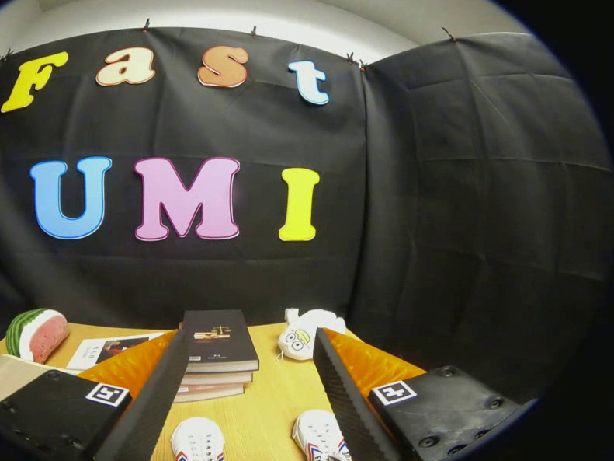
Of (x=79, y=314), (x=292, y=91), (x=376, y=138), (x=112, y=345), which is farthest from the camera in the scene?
(x=376, y=138)

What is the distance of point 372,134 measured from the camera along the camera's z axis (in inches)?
47.57

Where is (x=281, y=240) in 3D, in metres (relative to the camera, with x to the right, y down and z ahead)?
(-0.102, 0.047, 1.021)

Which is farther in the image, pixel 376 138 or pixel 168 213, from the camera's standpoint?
pixel 376 138

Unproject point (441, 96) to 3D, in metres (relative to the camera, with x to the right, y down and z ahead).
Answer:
(0.661, -0.684, 0.895)

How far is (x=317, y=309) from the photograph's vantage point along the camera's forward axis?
45.14 inches

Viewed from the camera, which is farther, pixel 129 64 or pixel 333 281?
pixel 333 281

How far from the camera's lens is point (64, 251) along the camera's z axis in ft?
1.987

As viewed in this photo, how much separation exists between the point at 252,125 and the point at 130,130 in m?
0.477

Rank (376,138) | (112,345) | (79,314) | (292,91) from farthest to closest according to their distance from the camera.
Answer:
(376,138) → (292,91) → (79,314) → (112,345)

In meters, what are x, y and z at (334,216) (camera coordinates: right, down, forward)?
(0.128, -0.071, 1.147)

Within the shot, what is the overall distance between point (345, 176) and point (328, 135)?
22.9 centimetres

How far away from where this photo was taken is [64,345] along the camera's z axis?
16.42 inches

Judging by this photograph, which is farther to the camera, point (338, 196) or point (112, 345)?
point (338, 196)

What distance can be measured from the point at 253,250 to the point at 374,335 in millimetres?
794

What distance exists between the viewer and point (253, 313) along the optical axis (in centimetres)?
98.1

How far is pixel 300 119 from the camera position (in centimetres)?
102.9

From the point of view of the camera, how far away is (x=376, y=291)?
1201mm

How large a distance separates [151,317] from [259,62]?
1.331 m

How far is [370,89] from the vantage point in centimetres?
122.5

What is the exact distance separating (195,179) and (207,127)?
0.774 feet

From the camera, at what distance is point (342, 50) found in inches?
46.57

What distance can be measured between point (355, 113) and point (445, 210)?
2.339ft
